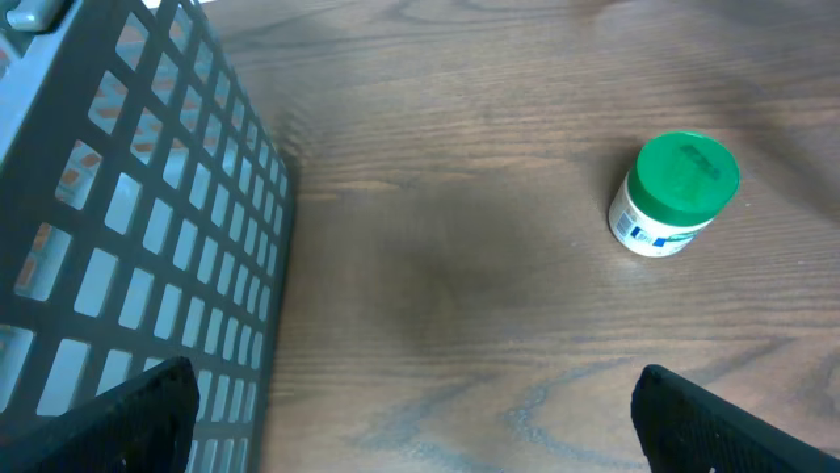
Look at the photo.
Operator: Planning a pinch grasp on the jar: how wide is it, in cm?
Robot: 6cm
Operator: How far into the scene is the jar, counting from the camera, in cm?
Robot: 29cm
